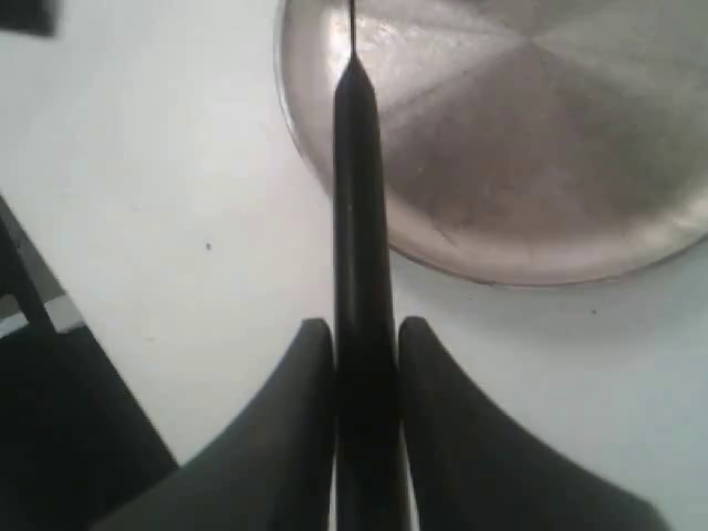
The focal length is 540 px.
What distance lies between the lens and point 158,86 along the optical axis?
1.019 feet

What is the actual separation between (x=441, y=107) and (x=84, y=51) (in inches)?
8.24

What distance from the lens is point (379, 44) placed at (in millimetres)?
293

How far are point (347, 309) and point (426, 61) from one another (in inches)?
8.17

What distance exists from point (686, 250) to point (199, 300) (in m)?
0.244

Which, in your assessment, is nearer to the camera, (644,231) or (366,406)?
(366,406)

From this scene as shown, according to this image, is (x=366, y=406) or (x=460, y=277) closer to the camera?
(x=366, y=406)

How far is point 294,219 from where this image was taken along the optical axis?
11.42 inches

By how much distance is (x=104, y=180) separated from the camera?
11.88 inches

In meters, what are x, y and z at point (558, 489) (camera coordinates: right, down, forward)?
(0.024, 0.029, 0.064)

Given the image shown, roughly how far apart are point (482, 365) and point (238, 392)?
4.82 inches

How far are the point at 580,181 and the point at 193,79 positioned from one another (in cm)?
21.6

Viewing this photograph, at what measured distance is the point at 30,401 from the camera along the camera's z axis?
0.281 m

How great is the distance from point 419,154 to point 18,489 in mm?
261

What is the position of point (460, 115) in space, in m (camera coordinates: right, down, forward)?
(0.056, -0.065, 0.284)

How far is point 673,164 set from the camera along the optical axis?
27.4 centimetres

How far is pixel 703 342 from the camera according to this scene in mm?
264

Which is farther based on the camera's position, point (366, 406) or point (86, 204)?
point (86, 204)

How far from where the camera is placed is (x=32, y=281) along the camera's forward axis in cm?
29.3

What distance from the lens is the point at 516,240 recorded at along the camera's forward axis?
0.272 m

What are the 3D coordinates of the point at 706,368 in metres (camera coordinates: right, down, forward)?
(0.168, 0.061, 0.262)
